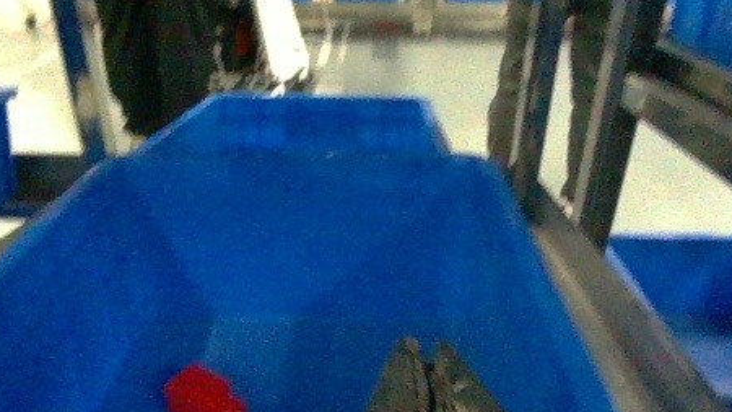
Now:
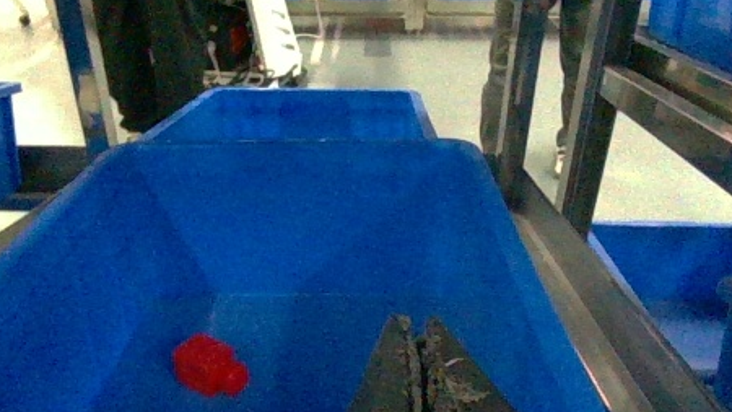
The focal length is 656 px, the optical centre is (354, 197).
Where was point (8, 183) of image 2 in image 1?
[4, 191]
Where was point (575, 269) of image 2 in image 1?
[595, 288]
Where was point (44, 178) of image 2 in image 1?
[40, 186]
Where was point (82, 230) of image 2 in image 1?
[66, 254]
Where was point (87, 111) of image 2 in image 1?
[85, 117]
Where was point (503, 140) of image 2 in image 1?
[518, 149]
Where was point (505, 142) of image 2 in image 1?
[519, 151]
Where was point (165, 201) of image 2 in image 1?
[159, 218]
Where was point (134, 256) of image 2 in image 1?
[125, 278]
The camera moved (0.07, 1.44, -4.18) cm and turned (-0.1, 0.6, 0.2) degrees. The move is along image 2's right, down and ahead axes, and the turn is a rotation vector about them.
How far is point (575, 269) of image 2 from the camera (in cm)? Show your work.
Same point in image 1: (595, 288)
Lens distortion: small
With the camera's turn undone = (595, 288) rotated by (0.1, -0.6, -0.2) degrees = (587, 286)
Shift in y = 286 - 269 = 17 px
Pixels from centre = 286 - 197 = 89 px
Depth = (focal length * move down - pixels from centre * move ahead) / shift = (656 * 1.44 - 89 * (-4.18)) / 17 = (944.64 - (-372.02)) / 17 = 1316.66 / 17 = 77.5 cm
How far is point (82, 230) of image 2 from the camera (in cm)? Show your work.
Same point in image 1: (66, 254)
Lens distortion: small
With the camera's turn undone = (66, 254) rotated by (0.1, -0.6, -0.2) degrees = (58, 254)
Shift in x = 58 - 82 = -24 px
Pixels from centre = 58 - 354 = -296 px
Depth = (focal length * move right - pixels from centre * move ahead) / shift = (656 * 0.07 - (-296) * (-4.18)) / (-24) = (45.92 - 1237.28) / (-24) = -1191.36 / (-24) = 49.6 cm
